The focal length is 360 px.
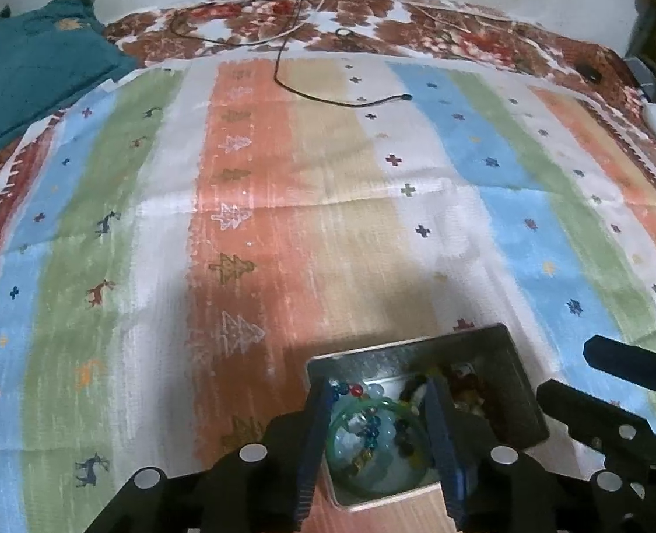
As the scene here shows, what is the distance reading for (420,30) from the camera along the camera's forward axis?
73.0 cm

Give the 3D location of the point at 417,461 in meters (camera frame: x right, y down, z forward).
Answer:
(0.061, 0.139, 0.223)

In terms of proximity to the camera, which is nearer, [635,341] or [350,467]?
[350,467]

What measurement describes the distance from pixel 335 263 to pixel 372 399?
0.130 m

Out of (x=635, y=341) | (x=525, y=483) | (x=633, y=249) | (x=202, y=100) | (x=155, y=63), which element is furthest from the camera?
(x=155, y=63)

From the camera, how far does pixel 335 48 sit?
0.644 m

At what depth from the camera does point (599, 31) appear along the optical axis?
0.787m

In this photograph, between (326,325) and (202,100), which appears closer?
(326,325)

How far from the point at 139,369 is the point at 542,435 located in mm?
293

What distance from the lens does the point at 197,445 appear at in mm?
213

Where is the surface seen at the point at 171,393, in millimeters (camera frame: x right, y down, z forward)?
(-119, 90, 237)

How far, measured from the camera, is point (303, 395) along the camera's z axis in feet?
0.817

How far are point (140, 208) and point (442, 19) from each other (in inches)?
34.17

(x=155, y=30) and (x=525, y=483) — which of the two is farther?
(x=155, y=30)

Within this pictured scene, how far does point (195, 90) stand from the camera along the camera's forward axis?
50.6cm

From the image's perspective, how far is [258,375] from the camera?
253 millimetres

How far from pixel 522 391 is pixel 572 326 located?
0.490 feet

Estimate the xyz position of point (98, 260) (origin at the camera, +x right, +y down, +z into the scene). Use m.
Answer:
(-0.233, -0.011, 0.309)

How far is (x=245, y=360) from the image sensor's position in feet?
0.846

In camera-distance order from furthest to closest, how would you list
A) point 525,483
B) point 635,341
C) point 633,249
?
point 633,249 → point 635,341 → point 525,483

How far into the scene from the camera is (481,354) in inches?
9.68

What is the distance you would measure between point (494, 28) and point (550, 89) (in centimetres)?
26.6

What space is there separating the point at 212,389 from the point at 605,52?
1379 mm
